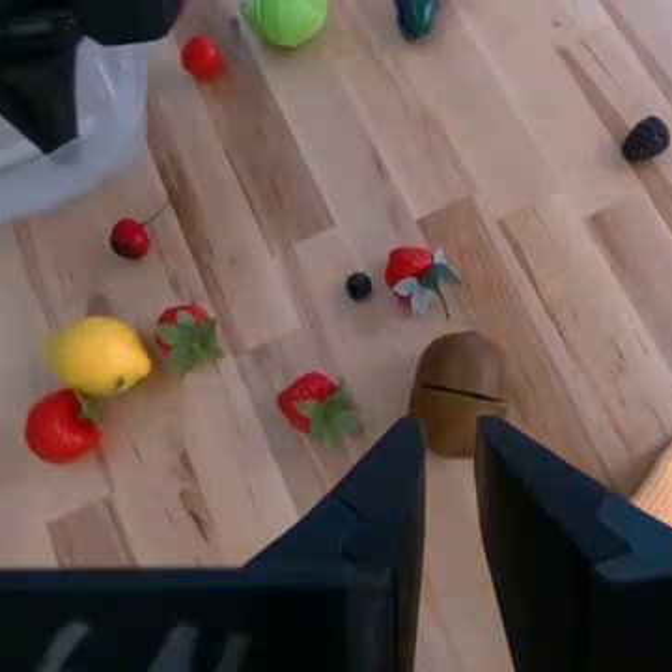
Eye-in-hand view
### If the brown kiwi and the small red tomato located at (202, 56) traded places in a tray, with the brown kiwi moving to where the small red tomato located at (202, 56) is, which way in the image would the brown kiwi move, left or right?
left

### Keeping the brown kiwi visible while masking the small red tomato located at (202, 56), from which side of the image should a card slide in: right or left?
left

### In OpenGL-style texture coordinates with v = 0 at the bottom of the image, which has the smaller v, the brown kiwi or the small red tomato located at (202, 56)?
the brown kiwi

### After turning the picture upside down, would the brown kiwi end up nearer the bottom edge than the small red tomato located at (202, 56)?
no

